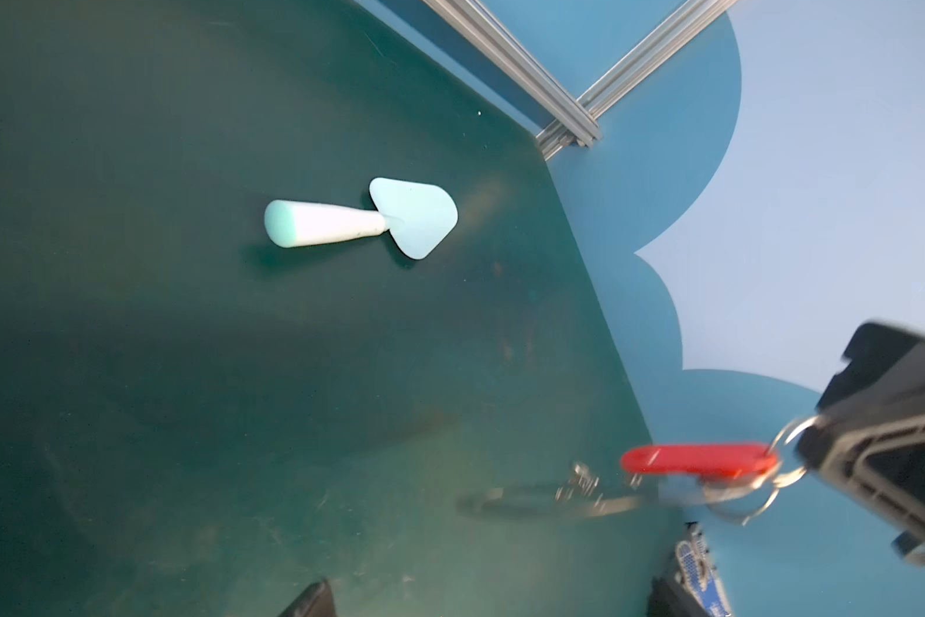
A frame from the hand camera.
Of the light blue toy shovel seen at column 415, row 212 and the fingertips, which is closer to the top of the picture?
the light blue toy shovel seen at column 415, row 212
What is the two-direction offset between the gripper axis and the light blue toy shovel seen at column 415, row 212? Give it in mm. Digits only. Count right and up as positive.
[-64, 46]
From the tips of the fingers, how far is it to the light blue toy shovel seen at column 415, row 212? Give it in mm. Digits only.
323
